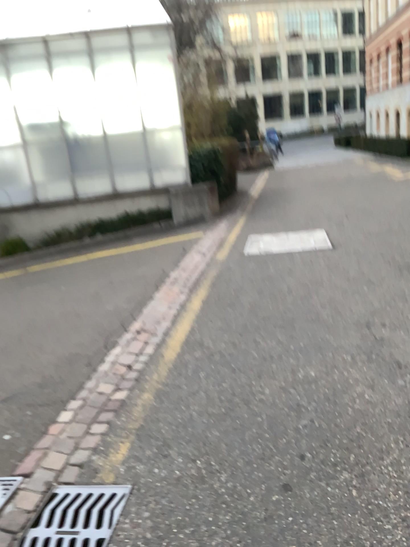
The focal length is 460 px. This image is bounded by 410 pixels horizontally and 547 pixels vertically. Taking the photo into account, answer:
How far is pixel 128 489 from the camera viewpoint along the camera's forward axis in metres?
2.00

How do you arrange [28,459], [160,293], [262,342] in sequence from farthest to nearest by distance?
[160,293] > [262,342] > [28,459]

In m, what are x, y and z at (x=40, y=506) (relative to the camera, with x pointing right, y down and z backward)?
(-0.70, 1.03, -1.97)

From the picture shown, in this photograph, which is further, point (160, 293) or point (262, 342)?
point (160, 293)

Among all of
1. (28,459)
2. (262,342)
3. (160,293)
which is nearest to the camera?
(28,459)

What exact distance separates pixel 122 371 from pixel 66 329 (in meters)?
1.15

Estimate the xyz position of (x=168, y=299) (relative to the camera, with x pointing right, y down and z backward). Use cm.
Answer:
(-34, 30, -441)

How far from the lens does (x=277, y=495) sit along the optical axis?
1.85 m

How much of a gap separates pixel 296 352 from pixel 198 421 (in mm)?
918

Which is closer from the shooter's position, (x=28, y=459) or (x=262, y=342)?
(x=28, y=459)

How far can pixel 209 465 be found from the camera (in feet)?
6.77

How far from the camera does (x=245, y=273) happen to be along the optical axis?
4.86 metres

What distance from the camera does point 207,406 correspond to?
2541 mm

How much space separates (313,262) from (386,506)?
11.0 ft

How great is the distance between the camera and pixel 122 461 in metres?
2.18

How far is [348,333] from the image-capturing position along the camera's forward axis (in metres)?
3.19

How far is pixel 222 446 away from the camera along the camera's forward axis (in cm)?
218

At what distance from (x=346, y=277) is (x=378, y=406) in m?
2.16

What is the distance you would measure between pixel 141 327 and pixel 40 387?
101cm

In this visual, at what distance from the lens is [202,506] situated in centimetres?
184

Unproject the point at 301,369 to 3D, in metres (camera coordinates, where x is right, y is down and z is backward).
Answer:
(0.59, 0.62, -2.80)

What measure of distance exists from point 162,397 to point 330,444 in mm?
1018

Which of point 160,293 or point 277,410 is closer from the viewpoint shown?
point 277,410
